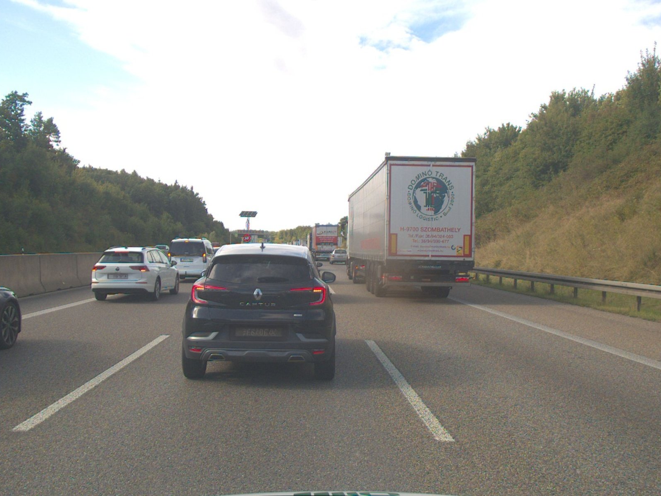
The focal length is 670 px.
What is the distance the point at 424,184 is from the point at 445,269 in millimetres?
2707

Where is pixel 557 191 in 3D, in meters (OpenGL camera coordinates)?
(16.78, 3.95, -49.74)

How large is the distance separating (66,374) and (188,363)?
1.72 m

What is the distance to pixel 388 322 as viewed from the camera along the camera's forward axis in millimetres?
14213

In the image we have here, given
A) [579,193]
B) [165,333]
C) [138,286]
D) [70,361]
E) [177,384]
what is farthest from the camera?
[579,193]

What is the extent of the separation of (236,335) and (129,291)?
1163cm

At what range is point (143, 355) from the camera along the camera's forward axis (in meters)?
9.50

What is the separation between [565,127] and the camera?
56930 mm

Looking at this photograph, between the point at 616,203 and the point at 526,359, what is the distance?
30.8 m

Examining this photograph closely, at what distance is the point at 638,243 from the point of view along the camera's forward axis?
27705mm

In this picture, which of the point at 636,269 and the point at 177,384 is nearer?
the point at 177,384

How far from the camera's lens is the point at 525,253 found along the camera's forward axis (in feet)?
127

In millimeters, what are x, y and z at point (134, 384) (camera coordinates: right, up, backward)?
(-2186, -1451, -7380)

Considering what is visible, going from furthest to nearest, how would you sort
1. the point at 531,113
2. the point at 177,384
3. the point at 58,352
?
the point at 531,113 → the point at 58,352 → the point at 177,384

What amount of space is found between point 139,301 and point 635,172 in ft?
103

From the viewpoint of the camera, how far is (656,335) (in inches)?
494

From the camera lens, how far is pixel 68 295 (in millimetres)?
20385

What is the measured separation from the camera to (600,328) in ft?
44.7

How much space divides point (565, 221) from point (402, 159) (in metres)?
25.0

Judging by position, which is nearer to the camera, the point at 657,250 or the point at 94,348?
the point at 94,348

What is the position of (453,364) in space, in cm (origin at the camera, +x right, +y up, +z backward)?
(168, -152, -918)

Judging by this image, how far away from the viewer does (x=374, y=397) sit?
6.98 metres

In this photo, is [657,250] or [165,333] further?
[657,250]
